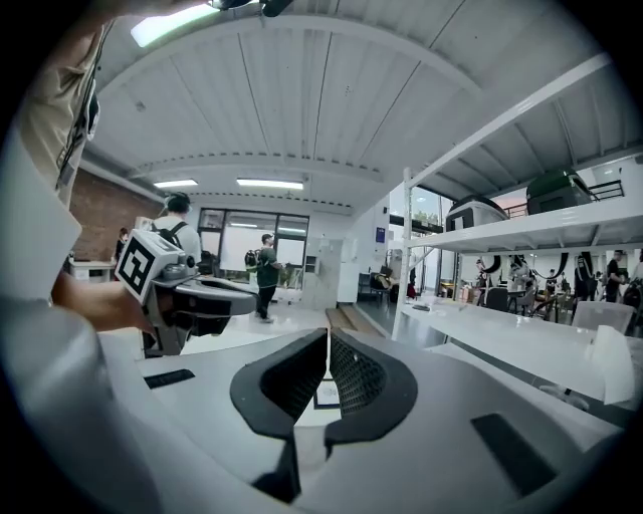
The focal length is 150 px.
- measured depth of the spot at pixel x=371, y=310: 3.34 meters
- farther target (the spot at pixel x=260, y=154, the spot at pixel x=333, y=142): The spot at pixel x=260, y=154
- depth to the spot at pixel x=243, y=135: 1.70 meters
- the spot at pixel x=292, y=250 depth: 4.44 meters
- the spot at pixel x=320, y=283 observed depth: 3.82 meters
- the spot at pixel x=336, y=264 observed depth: 3.90 meters
